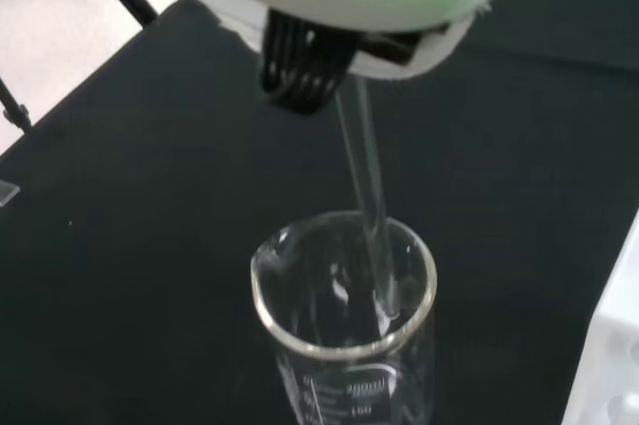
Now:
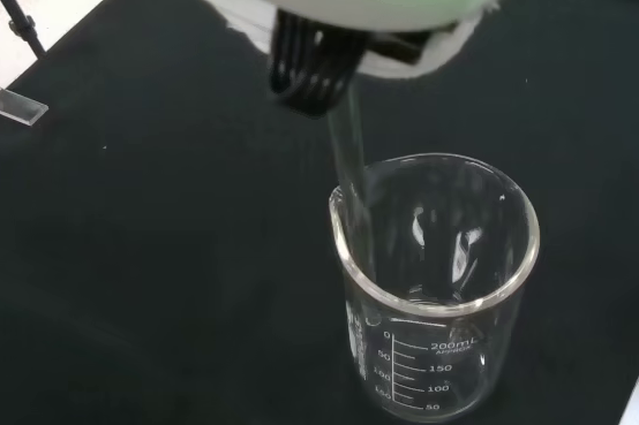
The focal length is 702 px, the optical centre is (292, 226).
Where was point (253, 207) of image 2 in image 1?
[207, 271]
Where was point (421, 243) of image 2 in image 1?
[344, 299]
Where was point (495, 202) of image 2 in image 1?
[403, 254]
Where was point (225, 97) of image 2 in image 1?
[184, 170]
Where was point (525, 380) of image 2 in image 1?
[458, 422]
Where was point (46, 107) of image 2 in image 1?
[18, 188]
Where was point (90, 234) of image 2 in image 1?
[54, 304]
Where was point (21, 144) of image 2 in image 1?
out of view
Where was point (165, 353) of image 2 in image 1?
[120, 414]
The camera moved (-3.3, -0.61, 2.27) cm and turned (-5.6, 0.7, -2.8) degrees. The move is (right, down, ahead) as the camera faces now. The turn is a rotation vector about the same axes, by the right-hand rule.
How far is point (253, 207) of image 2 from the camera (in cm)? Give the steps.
Same point in image 1: (207, 271)
Lens distortion: small
Corrected for the turn = (207, 271) rotated by (5.6, -0.7, 2.8) degrees = (198, 198)
Disparity in x = 198 - 253 = -55 px
Pixels from centre = 198 - 292 = -94 px
Depth = (focal length · move right - pixels from centre · move ahead) / disparity = (702 · (-3.3) - (-94) · 2.27) / (-55) = (-2316.6 - (-213.38)) / (-55) = -2103.22 / (-55) = 38.2 cm
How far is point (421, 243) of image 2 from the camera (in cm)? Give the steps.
Same point in image 1: (344, 299)
Lens distortion: small
Corrected for the turn = (344, 299) rotated by (5.6, -0.7, 2.8) degrees = (333, 232)
Disparity in x = 333 - 421 = -88 px
Pixels from centre = 333 - 292 = 41 px
Depth = (focal length · move right - pixels from centre · move ahead) / disparity = (702 · (-3.3) - 41 · 2.27) / (-88) = (-2316.6 - 93.07) / (-88) = -2409.67 / (-88) = 27.4 cm
